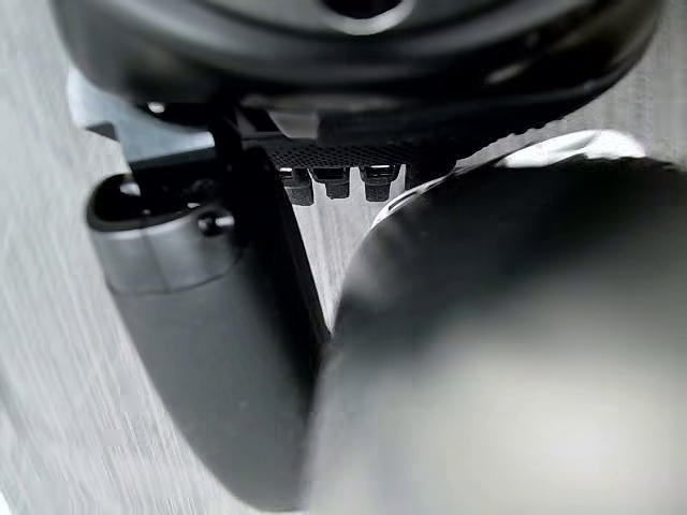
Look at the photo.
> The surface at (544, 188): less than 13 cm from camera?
Yes
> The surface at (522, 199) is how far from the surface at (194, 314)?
8.0 cm
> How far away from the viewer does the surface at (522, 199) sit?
8.4 cm
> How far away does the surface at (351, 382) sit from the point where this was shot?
7.3 cm
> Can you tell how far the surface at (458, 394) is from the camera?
6.2 cm
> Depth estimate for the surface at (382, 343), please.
7.6 cm
